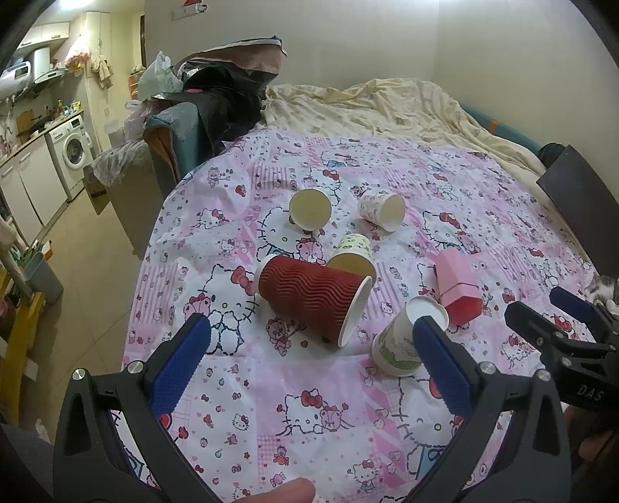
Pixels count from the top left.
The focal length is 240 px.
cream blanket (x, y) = (387, 108)
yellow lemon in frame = false
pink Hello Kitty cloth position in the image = (309, 406)
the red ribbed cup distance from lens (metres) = 0.244
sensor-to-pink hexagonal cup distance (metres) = 0.277
